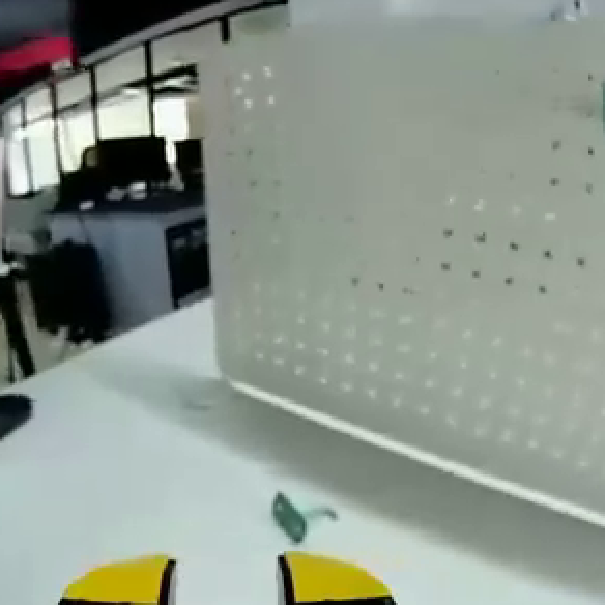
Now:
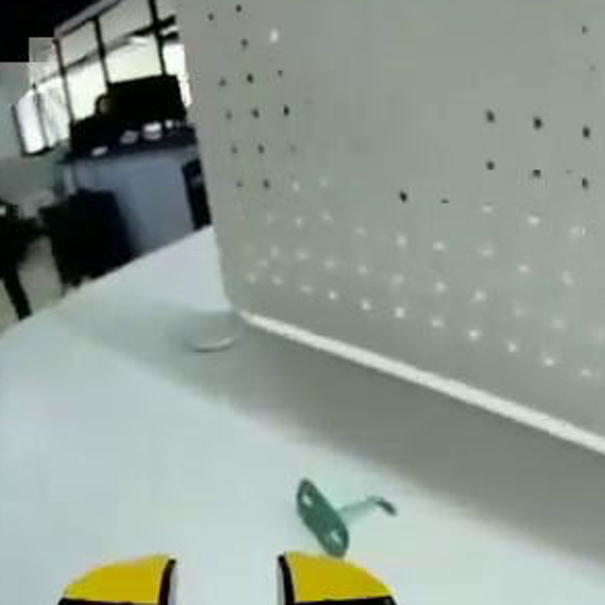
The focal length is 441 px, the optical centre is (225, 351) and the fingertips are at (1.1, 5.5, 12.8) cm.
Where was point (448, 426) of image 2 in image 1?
[401, 476]
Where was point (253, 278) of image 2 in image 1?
[241, 353]
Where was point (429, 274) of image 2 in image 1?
[390, 359]
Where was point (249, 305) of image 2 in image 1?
[236, 374]
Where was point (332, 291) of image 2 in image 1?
[305, 367]
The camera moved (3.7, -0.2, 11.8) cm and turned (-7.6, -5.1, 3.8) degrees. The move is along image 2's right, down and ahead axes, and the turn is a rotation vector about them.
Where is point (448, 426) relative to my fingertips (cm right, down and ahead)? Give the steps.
Same point in image 1: (401, 476)
Lens distortion: too large to triangulate
Estimated depth ≈ 24.2 cm
Right of the camera ≈ 13.6 cm
Down from the camera ≈ 4.5 cm
Offset = (right, down, depth) - fingertips = (13.6, 4.5, 24.2) - (1.1, 5.5, 12.8) = (12.5, -1.0, 11.4) cm
If I closed now, would that point be between the fingertips? no
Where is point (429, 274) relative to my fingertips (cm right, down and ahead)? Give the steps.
Same point in image 1: (390, 359)
Lens distortion: too large to triangulate
Estimated depth ≈ 23.8 cm
Right of the camera ≈ 12.1 cm
Down from the camera ≈ -4.6 cm
Offset = (right, down, depth) - fingertips = (12.1, -4.6, 23.8) - (1.1, 5.5, 12.8) = (11.0, -10.1, 11.0) cm
If I closed now, would that point be between the fingertips? no
